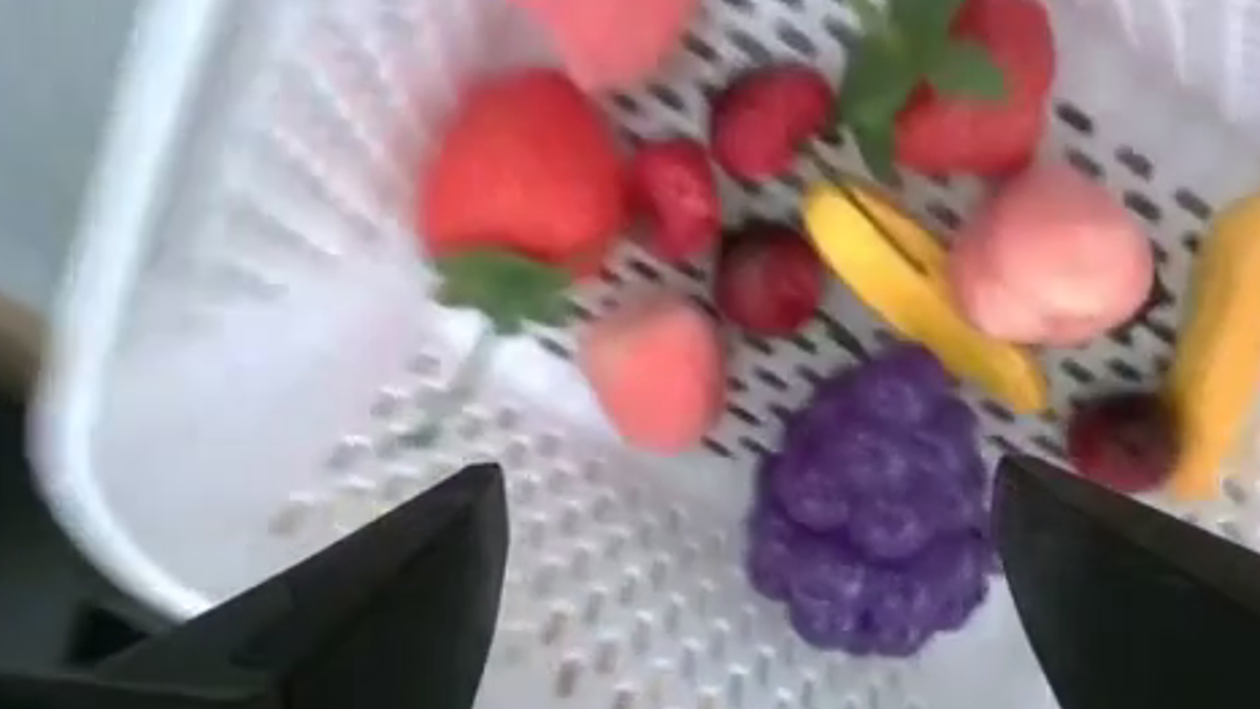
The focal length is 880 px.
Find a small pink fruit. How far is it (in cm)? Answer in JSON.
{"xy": [647, 347], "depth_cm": 17.4}
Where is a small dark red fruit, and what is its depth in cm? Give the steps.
Pixel: (769, 266)
Endpoints: (757, 331), (783, 226)
Size in the image = √((783 − 757)² + (331 − 226)²) = 108 px
True size ≈ 2.1 cm
Depth = focal length × true size / size in the image = 880 × 2.1 / 108 = 17.1 cm
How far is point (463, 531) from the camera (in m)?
0.089
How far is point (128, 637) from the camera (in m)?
0.237
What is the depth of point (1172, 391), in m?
0.177
